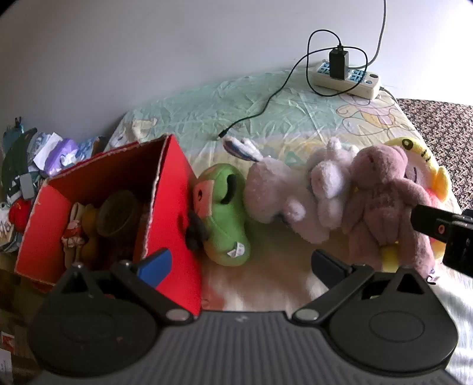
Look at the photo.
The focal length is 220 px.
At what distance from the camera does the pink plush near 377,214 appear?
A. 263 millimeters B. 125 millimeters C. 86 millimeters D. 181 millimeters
D
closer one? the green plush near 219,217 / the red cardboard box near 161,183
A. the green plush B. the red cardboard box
B
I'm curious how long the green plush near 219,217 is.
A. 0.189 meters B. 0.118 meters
B
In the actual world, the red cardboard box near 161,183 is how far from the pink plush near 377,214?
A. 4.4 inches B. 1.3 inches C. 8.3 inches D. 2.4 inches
C
